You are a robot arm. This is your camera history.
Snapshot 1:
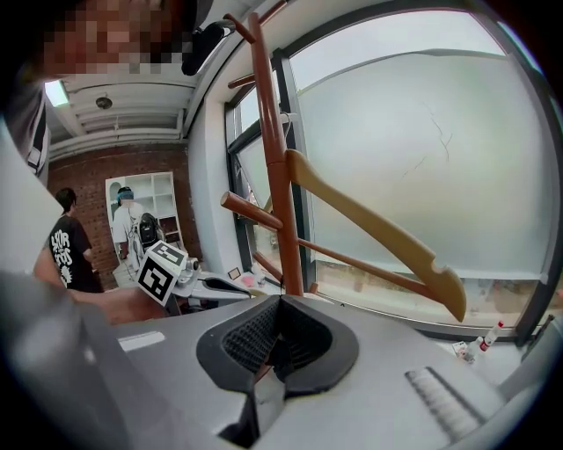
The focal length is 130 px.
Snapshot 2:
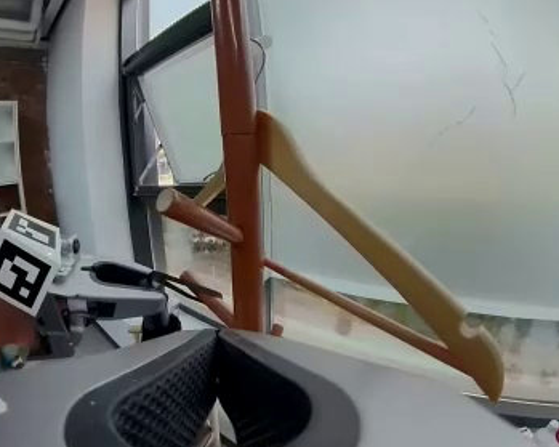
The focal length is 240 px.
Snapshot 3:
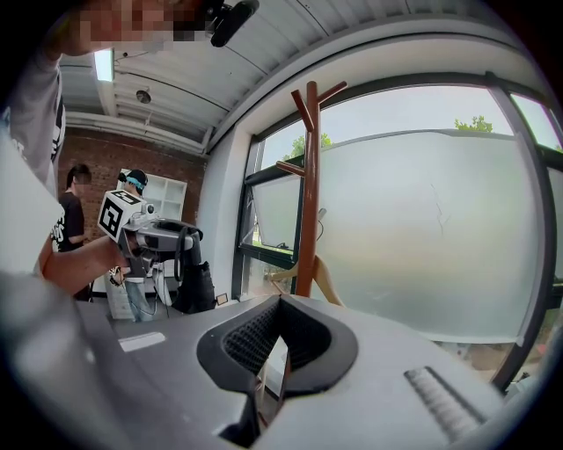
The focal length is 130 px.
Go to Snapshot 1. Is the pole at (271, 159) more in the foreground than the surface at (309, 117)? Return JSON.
{"answer": true}
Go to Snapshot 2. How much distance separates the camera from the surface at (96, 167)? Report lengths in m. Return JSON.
{"answer_m": 1.1}
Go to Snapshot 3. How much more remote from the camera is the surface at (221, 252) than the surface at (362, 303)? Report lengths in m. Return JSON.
{"answer_m": 0.7}
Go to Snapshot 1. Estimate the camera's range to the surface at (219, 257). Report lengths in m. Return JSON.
{"answer_m": 1.4}
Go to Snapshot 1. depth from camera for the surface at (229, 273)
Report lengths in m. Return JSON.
{"answer_m": 1.4}
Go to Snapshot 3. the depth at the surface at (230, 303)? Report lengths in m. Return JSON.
{"answer_m": 1.4}
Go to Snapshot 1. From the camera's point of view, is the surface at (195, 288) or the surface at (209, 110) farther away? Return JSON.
{"answer": "surface at (209, 110)"}
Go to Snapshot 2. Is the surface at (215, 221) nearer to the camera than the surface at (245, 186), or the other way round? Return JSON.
{"answer": "surface at (215, 221)"}
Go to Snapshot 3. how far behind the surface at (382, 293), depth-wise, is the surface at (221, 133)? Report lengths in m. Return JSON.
{"answer_m": 1.1}
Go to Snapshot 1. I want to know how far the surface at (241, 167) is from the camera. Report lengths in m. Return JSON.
{"answer_m": 1.4}
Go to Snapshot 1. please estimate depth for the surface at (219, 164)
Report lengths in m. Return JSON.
{"answer_m": 1.4}
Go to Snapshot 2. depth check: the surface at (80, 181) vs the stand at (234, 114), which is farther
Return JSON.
{"answer": "surface at (80, 181)"}
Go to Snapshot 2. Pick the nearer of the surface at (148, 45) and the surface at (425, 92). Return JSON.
{"answer": "surface at (425, 92)"}
